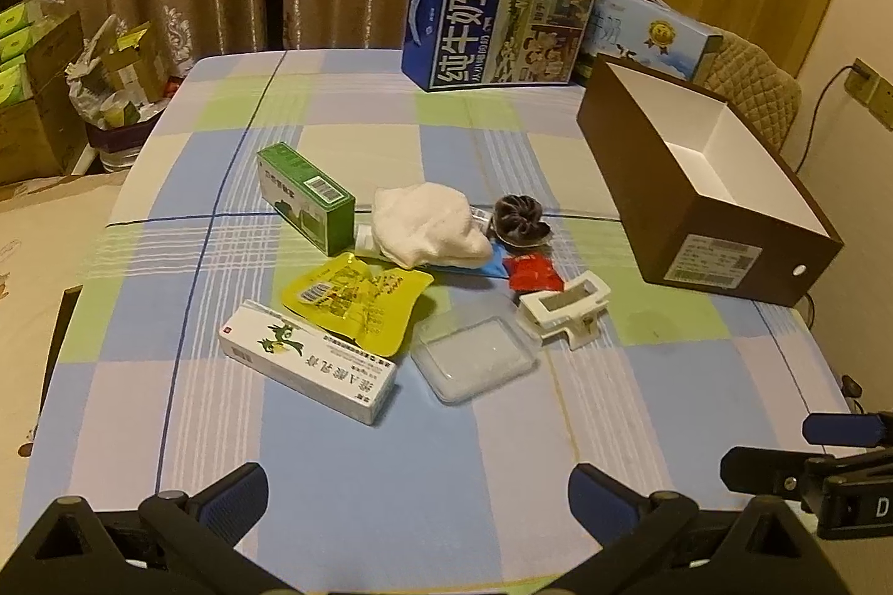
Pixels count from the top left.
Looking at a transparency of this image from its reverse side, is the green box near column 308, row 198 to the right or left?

Right

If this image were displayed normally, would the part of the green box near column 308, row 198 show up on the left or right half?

Left

